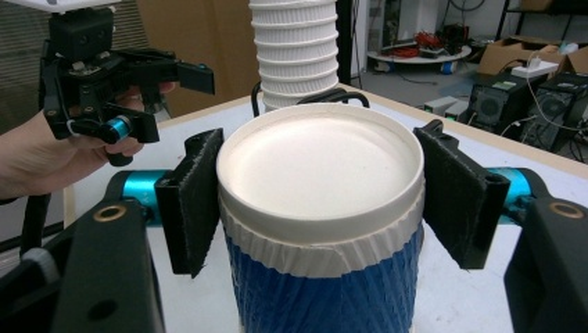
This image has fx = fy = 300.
**Question:** What's the distance between the point at 182,28 and the single blue-and-white cup near 326,292 (millimeters)? Answer in JSON.
**Answer:** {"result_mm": 1903}

**Question:** Who's farther from the camera here, the point at 534,150 or the single blue-and-white cup near 326,292? Answer in JSON.
**Answer:** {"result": "point at 534,150"}

**Question:** farther from camera: the point at 311,189 or the point at 305,124? Answer in JSON.
**Answer:** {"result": "point at 305,124"}

**Question:** How much distance separates the camera from the point at 182,28 (millimeters)? Answer in JSON.
**Answer:** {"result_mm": 1680}

